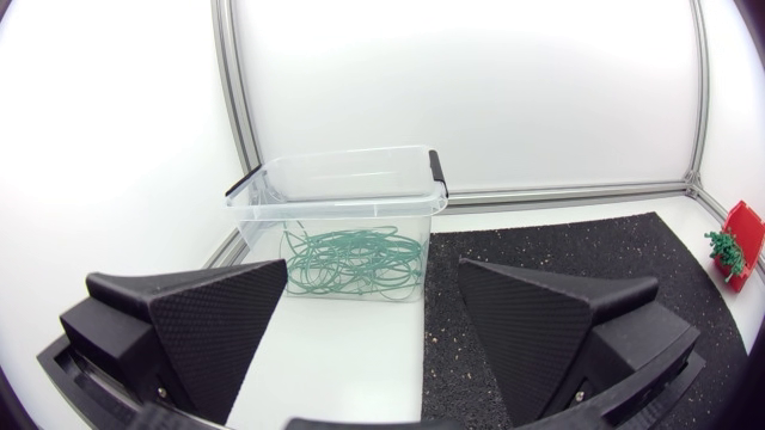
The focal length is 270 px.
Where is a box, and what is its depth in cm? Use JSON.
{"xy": [332, 209], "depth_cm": 27.8}
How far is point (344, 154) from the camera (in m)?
0.440
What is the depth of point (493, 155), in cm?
53.2
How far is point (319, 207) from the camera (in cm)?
28.0
